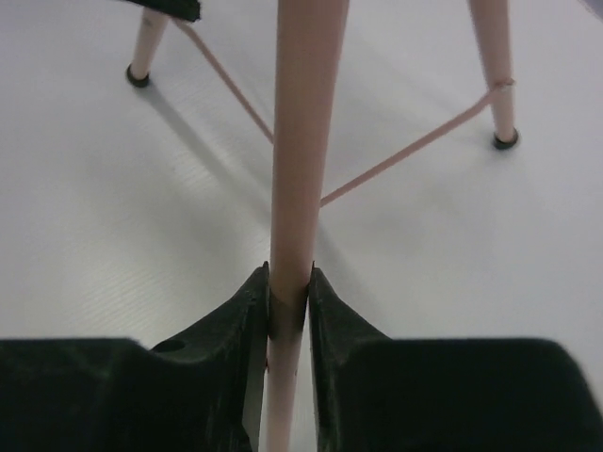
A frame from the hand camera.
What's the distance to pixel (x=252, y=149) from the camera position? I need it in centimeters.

Approximately 32.7 centimeters.

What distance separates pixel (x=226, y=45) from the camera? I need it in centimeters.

Approximately 35.7 centimeters.

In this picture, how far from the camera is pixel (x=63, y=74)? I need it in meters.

Approximately 0.344 meters.

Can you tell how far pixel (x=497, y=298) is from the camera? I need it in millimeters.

Approximately 296 millimeters.

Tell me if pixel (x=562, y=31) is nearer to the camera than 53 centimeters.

Yep.

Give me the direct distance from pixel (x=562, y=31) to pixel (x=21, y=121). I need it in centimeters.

Approximately 53.0 centimeters.

